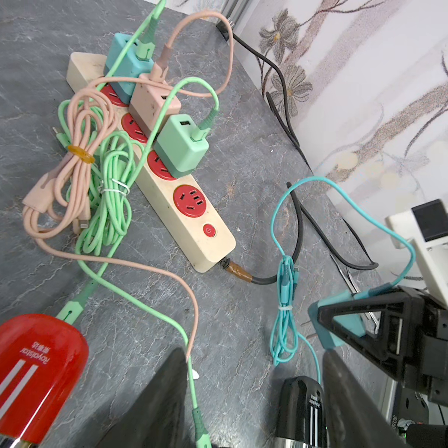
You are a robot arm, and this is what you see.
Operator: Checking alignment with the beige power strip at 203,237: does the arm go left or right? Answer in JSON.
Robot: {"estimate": "left"}
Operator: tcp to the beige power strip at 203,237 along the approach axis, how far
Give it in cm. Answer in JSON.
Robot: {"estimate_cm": 16.1}
